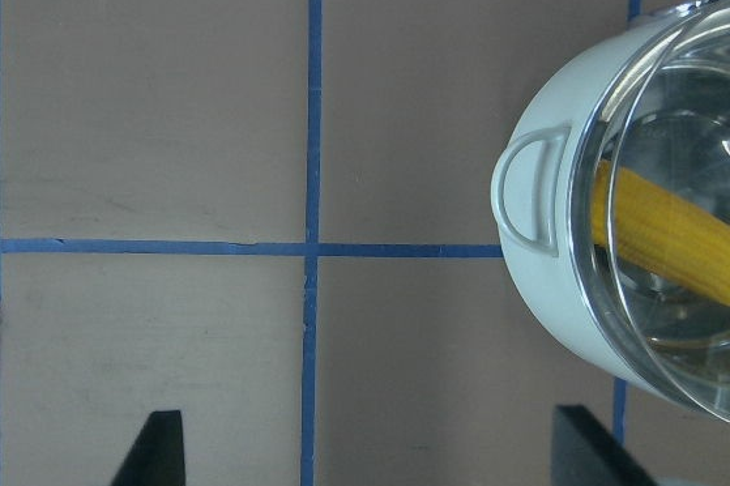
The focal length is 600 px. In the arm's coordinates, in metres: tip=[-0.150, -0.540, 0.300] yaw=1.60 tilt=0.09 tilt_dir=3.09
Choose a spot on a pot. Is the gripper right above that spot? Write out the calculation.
Pot: at (547, 268)
Where the gripper would land: (329, 273)
Error right in the image ≈ 0.125 m
Error up in the image ≈ 0.015 m
Image right, in the arm's axes = (cos(yaw), sin(yaw)) = (cos(1.60), sin(1.60)) = (-0.029, 1.000)
Image up, in the arm's axes = (-sin(yaw), cos(yaw)) = (-1.000, -0.029)
Move = error right × image right + error up × image up = 0.125 × (-0.029, 1.000) + 0.015 × (-1.000, -0.029) = (-0.019, 0.125) m
Target = tip + move = (-0.150, -0.540) + (-0.019, 0.125) = (-0.169, -0.415) m
Length of the move = √((-0.019)² + 0.125²) = 0.126 m
Lined up (within 0.02 m)? 0.126 ≥ 0.02, so no
